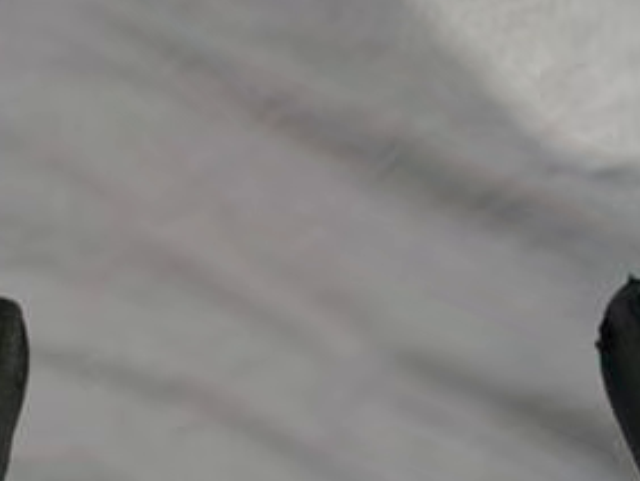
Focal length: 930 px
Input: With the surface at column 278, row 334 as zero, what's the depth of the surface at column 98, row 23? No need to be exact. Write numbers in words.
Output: Thirty-one centimetres.
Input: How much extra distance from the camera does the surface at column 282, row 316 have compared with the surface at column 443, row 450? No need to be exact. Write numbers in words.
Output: Nine centimetres.
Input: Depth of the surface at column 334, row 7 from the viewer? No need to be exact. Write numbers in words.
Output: Eighty-four centimetres.
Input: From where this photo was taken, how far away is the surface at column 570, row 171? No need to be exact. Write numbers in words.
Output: Fifty-eight centimetres.
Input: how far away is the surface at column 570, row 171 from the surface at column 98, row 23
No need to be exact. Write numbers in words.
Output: Forty-six centimetres.
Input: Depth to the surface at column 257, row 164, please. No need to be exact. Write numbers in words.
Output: Sixty-five centimetres.
